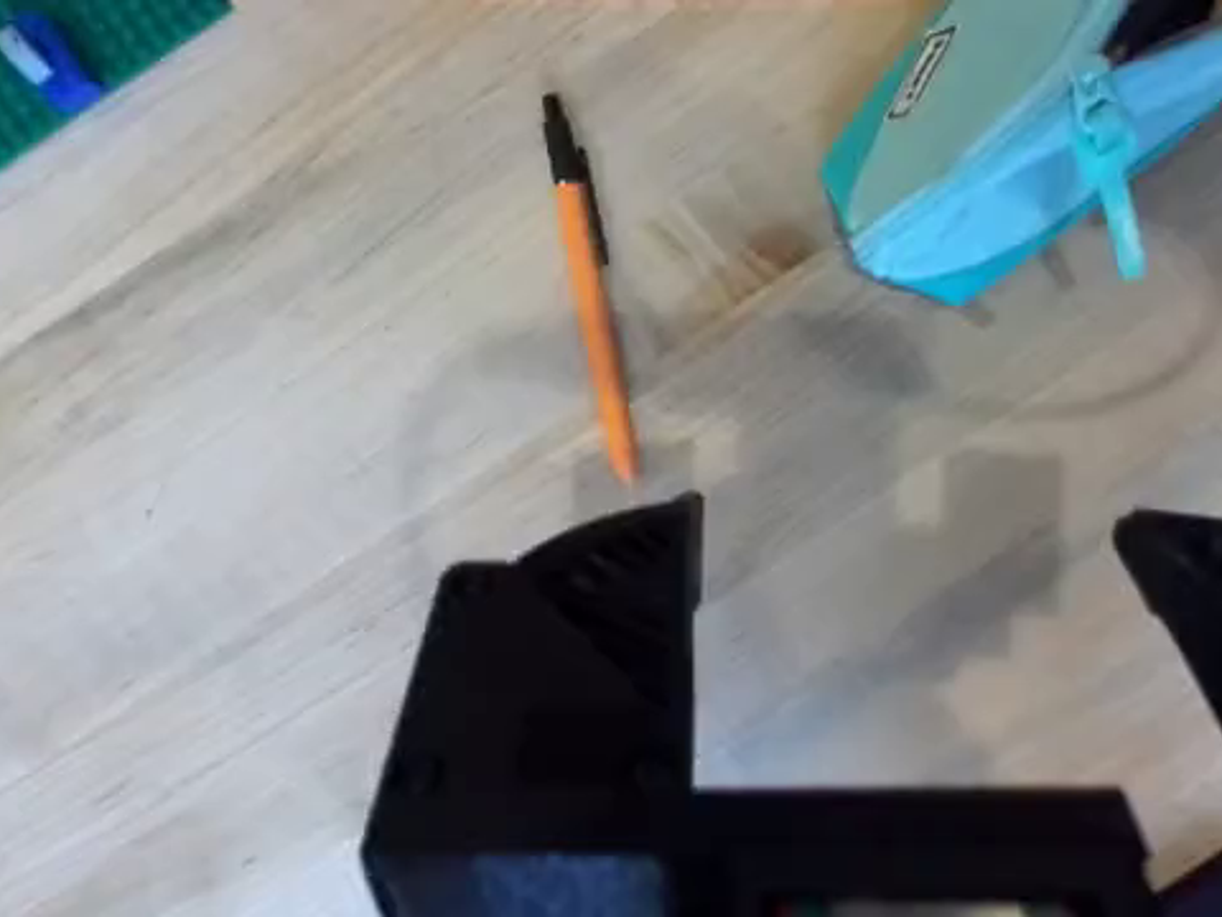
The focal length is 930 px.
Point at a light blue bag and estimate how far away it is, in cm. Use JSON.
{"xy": [1001, 136], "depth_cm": 26.6}
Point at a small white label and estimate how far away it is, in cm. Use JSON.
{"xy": [940, 39], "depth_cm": 31.4}
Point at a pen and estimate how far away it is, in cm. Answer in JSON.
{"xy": [571, 169], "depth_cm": 34.6}
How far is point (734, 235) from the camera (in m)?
0.36
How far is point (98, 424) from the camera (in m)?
0.35
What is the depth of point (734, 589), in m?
0.36
